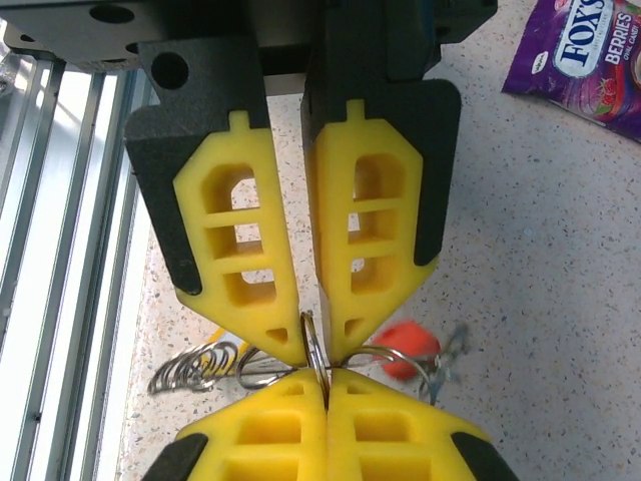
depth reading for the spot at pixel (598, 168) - 33cm
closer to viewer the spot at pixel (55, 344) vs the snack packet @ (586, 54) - the spot at pixel (55, 344)
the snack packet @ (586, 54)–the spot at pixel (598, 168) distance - 9cm
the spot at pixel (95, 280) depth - 26cm
